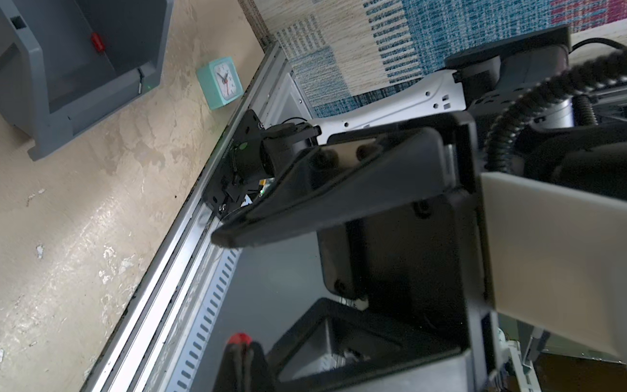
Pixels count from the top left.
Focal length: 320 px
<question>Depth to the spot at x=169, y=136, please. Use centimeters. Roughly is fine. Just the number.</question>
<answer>39</answer>
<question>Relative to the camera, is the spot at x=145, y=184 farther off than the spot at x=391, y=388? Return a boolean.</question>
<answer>true</answer>
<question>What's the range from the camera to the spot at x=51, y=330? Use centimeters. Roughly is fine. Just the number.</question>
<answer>25</answer>
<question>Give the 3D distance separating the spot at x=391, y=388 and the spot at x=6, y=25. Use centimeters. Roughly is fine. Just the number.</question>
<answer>27</answer>
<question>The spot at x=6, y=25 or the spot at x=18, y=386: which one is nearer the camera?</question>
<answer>spot at x=6, y=25</answer>
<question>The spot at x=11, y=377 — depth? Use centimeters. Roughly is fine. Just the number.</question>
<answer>23</answer>
